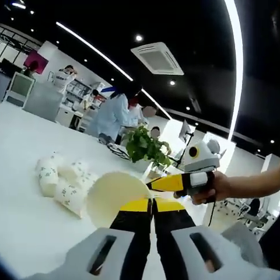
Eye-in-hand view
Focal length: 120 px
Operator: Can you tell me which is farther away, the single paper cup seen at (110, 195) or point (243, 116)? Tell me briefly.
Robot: I'd go with point (243, 116).
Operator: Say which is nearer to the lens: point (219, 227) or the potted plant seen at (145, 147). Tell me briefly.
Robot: The potted plant seen at (145, 147) sits closer.
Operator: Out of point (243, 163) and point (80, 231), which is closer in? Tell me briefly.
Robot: That's point (80, 231).
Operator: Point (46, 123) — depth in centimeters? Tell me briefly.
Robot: Point (46, 123) sits about 73.4 centimetres away.
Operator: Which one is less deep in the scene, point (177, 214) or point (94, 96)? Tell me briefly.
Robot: That would be point (177, 214).
